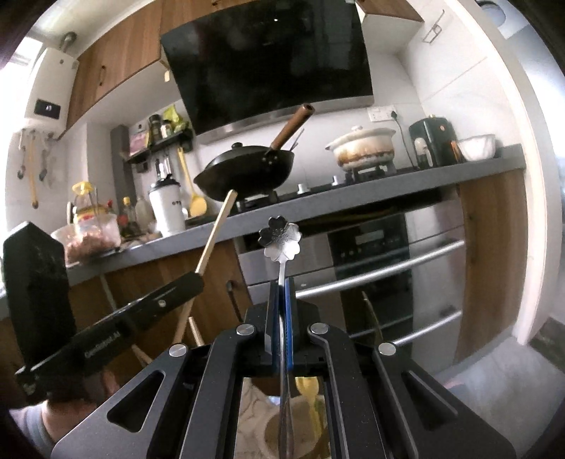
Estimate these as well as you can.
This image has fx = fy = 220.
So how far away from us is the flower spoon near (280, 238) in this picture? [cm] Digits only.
13.6
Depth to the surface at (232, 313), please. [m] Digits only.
0.491
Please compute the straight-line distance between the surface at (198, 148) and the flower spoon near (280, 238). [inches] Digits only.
41.4
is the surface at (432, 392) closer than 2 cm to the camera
No
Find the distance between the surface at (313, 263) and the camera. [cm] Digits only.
47.1
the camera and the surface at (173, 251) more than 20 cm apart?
Yes
